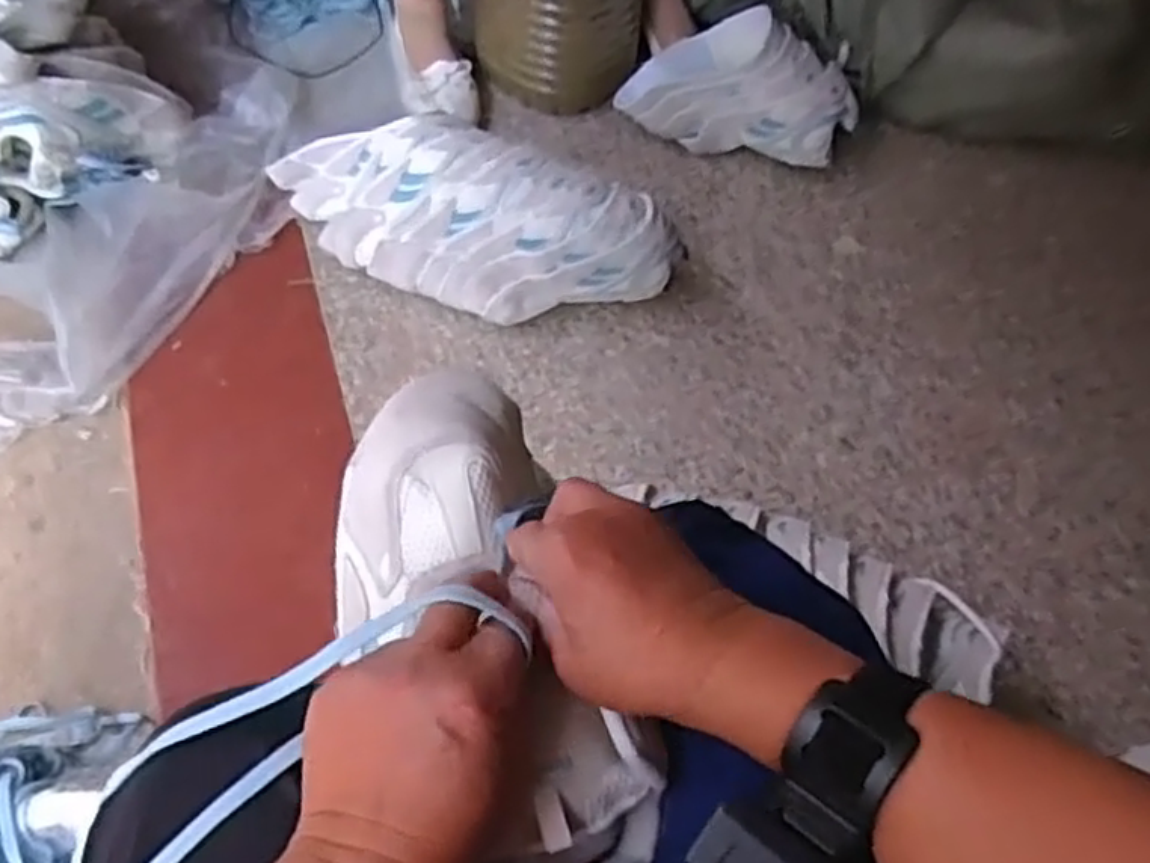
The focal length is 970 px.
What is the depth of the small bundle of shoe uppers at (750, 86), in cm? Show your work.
Opposite edges: (612, 101), (856, 101)
True size ≈ 31.1 cm
Size in the image = 856 − 612 = 244 px
Distance from the camera = focal length × true size ÷ size in the image = 970 × 31.1 ÷ 244 = 123.6 cm
